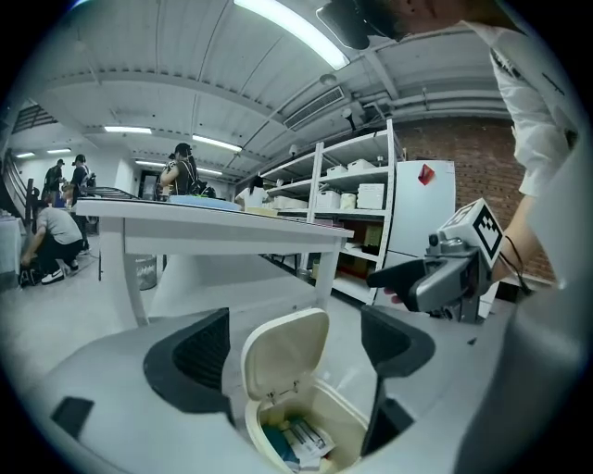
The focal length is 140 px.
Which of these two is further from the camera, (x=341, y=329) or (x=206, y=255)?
(x=341, y=329)

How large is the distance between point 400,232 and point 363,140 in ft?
3.69

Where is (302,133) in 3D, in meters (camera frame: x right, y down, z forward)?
(0.153, -2.107, 2.420)

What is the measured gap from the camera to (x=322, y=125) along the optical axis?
81.44 inches

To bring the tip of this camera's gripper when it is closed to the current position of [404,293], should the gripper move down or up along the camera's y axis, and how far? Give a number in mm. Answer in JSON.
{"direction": "down", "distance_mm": 29}

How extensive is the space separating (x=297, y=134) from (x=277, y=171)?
88.9 cm

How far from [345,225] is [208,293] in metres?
2.20

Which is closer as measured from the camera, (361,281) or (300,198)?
(361,281)

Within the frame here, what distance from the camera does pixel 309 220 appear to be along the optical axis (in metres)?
1.93

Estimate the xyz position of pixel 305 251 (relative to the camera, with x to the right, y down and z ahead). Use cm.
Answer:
(2.6, 3.3, 34.7)

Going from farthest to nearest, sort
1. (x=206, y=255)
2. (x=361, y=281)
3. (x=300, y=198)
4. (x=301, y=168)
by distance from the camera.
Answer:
(x=300, y=198) → (x=301, y=168) → (x=361, y=281) → (x=206, y=255)

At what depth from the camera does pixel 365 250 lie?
4.414 ft

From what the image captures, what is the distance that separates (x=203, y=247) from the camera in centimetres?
20.0

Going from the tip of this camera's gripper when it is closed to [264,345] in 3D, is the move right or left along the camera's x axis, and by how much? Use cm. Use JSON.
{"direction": "left", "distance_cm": 5.6}

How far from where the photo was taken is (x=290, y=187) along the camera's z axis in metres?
2.39

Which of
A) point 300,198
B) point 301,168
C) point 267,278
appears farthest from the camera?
point 300,198

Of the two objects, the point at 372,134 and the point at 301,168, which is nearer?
the point at 372,134

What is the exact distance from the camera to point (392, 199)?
111.3 cm

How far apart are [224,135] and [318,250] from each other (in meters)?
4.32

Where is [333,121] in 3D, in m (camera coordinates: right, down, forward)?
(0.648, -1.986, 1.922)

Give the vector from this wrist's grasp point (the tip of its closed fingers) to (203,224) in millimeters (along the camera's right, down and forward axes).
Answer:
(-148, -75, 82)

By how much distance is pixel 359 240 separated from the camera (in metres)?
2.03

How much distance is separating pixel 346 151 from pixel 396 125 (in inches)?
40.65

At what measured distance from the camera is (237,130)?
2851 millimetres

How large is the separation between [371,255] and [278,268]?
1023mm

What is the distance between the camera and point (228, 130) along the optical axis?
2833 mm

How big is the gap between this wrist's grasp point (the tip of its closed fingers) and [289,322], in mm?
137
